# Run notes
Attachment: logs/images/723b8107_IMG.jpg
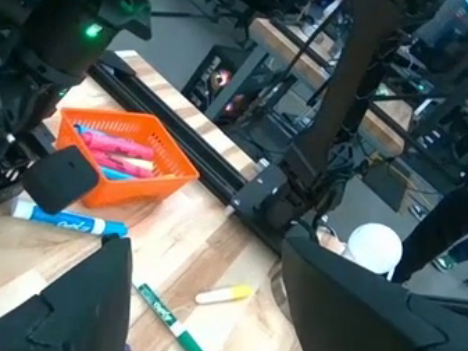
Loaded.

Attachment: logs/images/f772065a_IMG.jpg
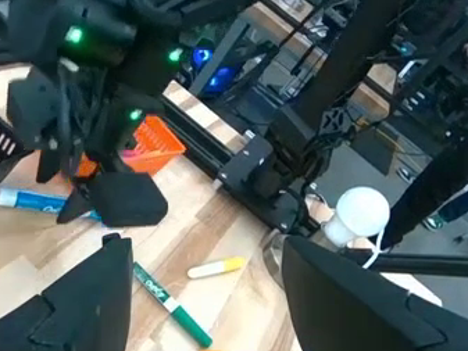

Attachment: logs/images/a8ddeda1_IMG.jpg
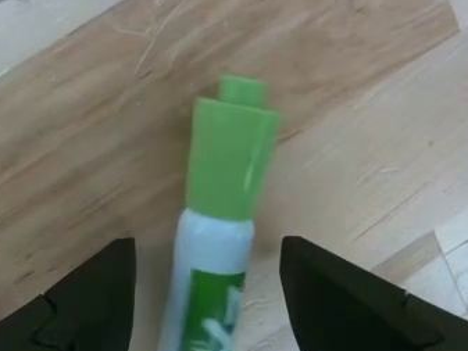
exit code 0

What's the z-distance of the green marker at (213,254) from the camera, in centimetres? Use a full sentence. Seen from the camera, the green marker at (213,254) lies at a depth of 8.4 centimeters.
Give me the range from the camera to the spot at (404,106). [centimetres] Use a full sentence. The camera's distance to the spot at (404,106) comes out to 9.8 centimeters.
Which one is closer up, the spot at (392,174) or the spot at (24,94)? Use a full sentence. Weighing the spot at (392,174) against the spot at (24,94) for camera distance, the nearer is the spot at (24,94).
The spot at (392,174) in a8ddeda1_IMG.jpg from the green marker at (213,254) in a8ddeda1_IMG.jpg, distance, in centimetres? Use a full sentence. The distance separating the spot at (392,174) in a8ddeda1_IMG.jpg and the green marker at (213,254) in a8ddeda1_IMG.jpg is roughly 4.4 centimeters.
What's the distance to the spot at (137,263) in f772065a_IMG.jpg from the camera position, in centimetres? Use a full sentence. The distance between the lens and the spot at (137,263) in f772065a_IMG.jpg is 43.8 centimeters.
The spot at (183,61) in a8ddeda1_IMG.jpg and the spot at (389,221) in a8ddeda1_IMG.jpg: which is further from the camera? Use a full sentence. Between the spot at (183,61) in a8ddeda1_IMG.jpg and the spot at (389,221) in a8ddeda1_IMG.jpg, the more distant from the lens is the spot at (389,221) in a8ddeda1_IMG.jpg.
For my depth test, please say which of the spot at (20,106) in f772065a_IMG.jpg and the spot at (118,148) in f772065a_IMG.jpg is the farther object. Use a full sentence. As for the spot at (20,106) in f772065a_IMG.jpg and the spot at (118,148) in f772065a_IMG.jpg, the farther away is the spot at (118,148) in f772065a_IMG.jpg.
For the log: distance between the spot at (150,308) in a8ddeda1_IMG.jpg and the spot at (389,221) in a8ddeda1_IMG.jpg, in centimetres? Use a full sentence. A string stretched from the spot at (150,308) in a8ddeda1_IMG.jpg to the spot at (389,221) in a8ddeda1_IMG.jpg would measure 5.5 centimeters.
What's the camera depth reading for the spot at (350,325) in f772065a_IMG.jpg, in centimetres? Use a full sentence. The camera's distance to the spot at (350,325) in f772065a_IMG.jpg comes out to 7.9 centimeters.
